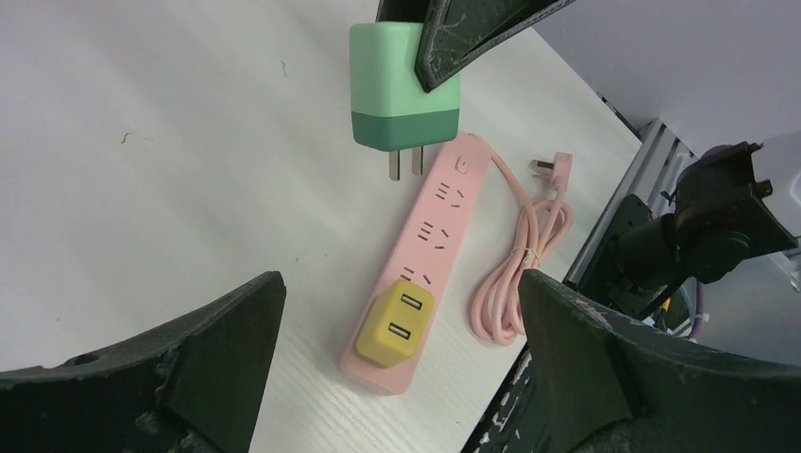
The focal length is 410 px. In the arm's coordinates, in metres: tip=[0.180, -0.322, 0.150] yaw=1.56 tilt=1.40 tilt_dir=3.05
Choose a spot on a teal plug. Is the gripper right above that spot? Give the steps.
Teal plug: pixel (404, 118)
Spot straight below the gripper: (313, 352)
Offset right in the picture ≈ -0.010 m (measured parallel to the ground, though from here the point appears right of the landing spot)
Offset up in the picture ≈ 0.053 m
Picture right, in the arm's axes = (cos(yaw), sin(yaw)) = (cos(1.56), sin(1.56)) = (0.011, 1.000)
Picture up, in the arm's axes = (-sin(yaw), cos(yaw)) = (-1.000, 0.011)
Move = offset right × picture right + offset up × picture up = -0.010 × (0.011, 1.000) + 0.053 × (-1.000, 0.011) = (-0.053, -0.009) m
New position = tip + move = (0.180, -0.322) + (-0.053, -0.009) = (0.127, -0.331) m
Length of the move = √((-0.053)² + (-0.009)²) = 0.054 m
Lined up (within 0.02 m)? 0.054 ≥ 0.02, so no
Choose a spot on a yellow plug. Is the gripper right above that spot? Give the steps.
Yellow plug: pixel (387, 340)
Spot straight below the gripper: (313, 352)
Offset right in the picture ≈ 0.022 m
Offset up in the picture ≈ -0.006 m (measured parallel to the ground, though from here the point appears above the landing spot)
Picture right, in the arm's axes = (cos(yaw), sin(yaw)) = (cos(1.56), sin(1.56)) = (0.011, 1.000)
Picture up, in the arm's axes = (-sin(yaw), cos(yaw)) = (-1.000, 0.011)
Move = offset right × picture right + offset up × picture up = 0.022 × (0.011, 1.000) + (-0.006) × (-1.000, 0.011) = (0.006, 0.022) m
New position = tip + move = (0.180, -0.322) + (0.006, 0.022) = (0.186, -0.300) m
Length of the move = √(0.006² + 0.022²) = 0.023 m
Lined up (within 0.02 m)? 0.023 ≥ 0.02, so no
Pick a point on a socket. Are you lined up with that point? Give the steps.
Socket: pixel (421, 261)
Spot straight below the gripper: (313, 352)
Offset right in the picture ≈ 0.063 m
Offset up in the picture ≈ 0.062 m
Picture right, in the arm's axes = (cos(yaw), sin(yaw)) = (cos(1.56), sin(1.56)) = (0.011, 1.000)
Picture up, in the arm's axes = (-sin(yaw), cos(yaw)) = (-1.000, 0.011)
Move = offset right × picture right + offset up × picture up = 0.063 × (0.011, 1.000) + 0.062 × (-1.000, 0.011) = (-0.061, 0.064) m
New position = tip + move = (0.180, -0.322) + (-0.061, 0.064) = (0.119, -0.258) m
Length of the move = √((-0.061)² + 0.064²) = 0.088 m
Lined up (within 0.02 m)? 0.088 ≥ 0.02, so no
